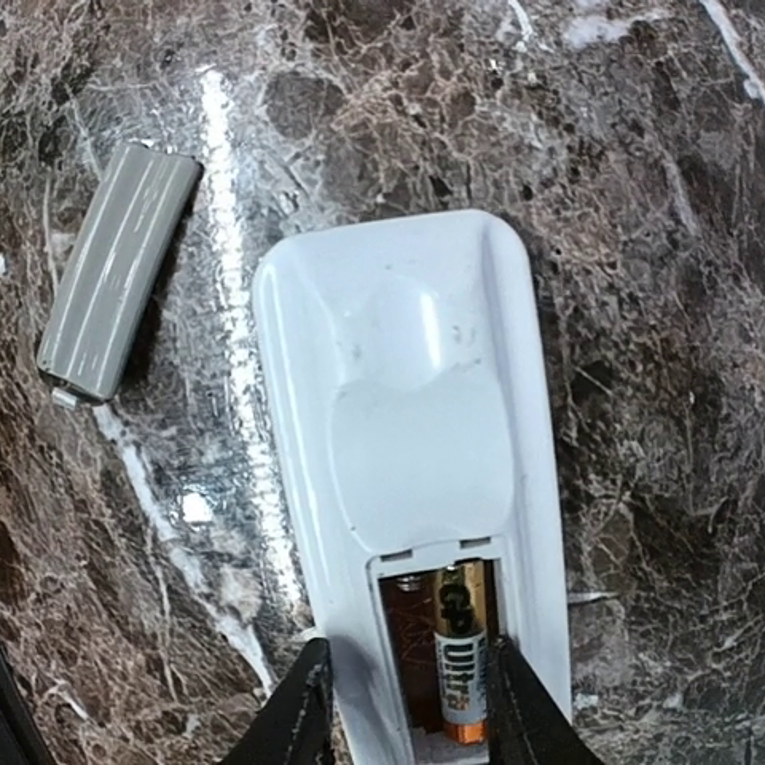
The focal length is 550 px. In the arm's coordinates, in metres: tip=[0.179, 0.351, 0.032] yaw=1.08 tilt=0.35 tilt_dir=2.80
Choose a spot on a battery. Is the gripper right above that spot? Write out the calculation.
Battery: at (459, 585)
Going straight down, the gripper lands at: (409, 660)
Offset right in the picture: about 0.009 m
Offset up in the picture: about 0.019 m
Picture right, in the arm's axes = (cos(yaw), sin(yaw)) = (cos(1.08), sin(1.08)) = (0.471, 0.882)
Picture up, in the arm's axes = (-sin(yaw), cos(yaw)) = (-0.882, 0.471)
Move = offset right * picture right + offset up * picture up = 0.009 * (0.471, 0.882) + 0.019 * (-0.882, 0.471) = (-0.013, 0.017) m
New position = tip + move = (0.179, 0.351) + (-0.013, 0.017) = (0.166, 0.368) m
Length of the move = sqrt((-0.013)^2 + 0.017^2) = 0.021 m
Lined up (within 0.02 m)? 0.021 >= 0.02, so no
